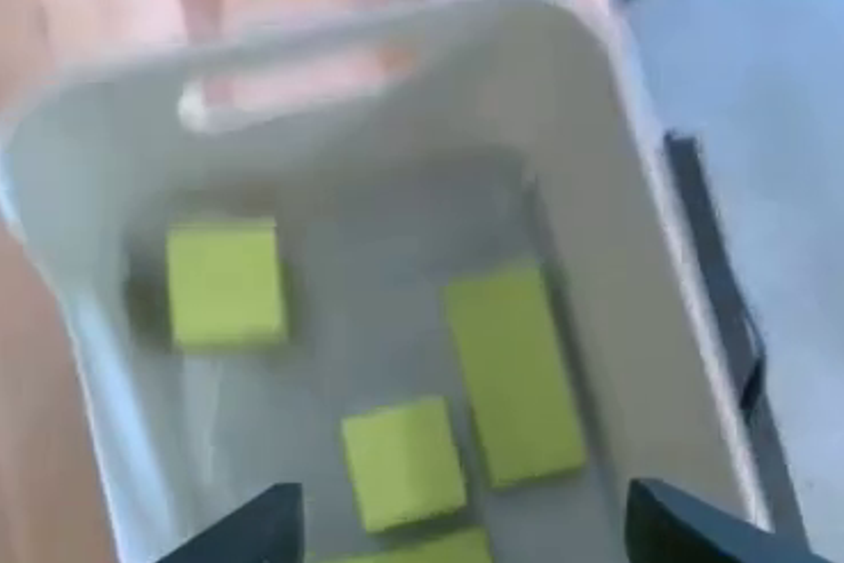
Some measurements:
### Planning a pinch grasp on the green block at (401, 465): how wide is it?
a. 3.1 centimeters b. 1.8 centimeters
a. 3.1 centimeters

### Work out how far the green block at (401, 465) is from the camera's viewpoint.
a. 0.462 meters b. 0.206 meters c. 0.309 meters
b. 0.206 meters

